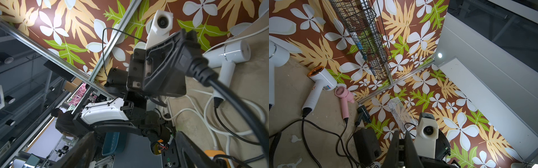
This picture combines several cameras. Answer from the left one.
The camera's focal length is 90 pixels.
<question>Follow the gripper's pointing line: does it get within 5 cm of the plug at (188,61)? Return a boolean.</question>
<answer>false</answer>
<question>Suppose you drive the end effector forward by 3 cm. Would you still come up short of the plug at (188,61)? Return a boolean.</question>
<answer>false</answer>
